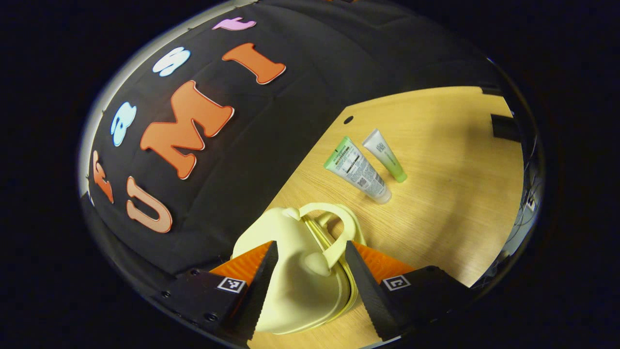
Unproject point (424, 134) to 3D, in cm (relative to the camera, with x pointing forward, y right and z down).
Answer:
(30.2, 28.8, -12.4)

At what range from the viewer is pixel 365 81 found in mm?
683

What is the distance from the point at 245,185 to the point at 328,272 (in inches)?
23.90

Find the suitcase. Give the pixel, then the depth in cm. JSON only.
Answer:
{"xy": [295, 271], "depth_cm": 16.3}

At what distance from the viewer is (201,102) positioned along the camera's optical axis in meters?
0.460

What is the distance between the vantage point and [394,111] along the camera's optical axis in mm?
440

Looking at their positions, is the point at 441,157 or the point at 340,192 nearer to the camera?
the point at 441,157

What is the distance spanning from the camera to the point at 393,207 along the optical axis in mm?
279

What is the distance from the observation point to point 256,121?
601 mm

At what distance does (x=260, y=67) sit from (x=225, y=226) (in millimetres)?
899

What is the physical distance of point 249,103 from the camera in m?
0.557

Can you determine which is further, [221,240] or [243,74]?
[221,240]

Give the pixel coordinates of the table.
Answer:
(450, 160)

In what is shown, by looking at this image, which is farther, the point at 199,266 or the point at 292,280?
the point at 199,266

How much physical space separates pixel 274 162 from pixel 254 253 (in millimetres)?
626

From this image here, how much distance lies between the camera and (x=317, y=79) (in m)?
0.634

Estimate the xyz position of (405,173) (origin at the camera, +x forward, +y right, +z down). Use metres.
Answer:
(0.292, 0.205, -0.010)

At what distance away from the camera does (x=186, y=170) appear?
51.8 cm

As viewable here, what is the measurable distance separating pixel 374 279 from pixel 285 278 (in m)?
0.125
